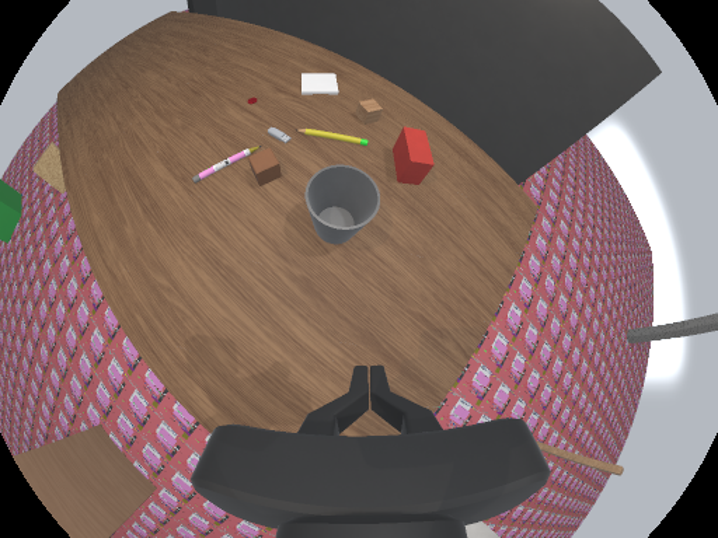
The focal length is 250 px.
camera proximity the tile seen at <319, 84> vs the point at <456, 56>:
the tile seen at <319, 84>
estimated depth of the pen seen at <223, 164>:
30.6 centimetres
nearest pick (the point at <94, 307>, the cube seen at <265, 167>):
the cube seen at <265, 167>
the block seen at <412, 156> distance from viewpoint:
31.2 centimetres
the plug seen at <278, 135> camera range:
33.3 centimetres
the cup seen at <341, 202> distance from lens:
31.9 centimetres
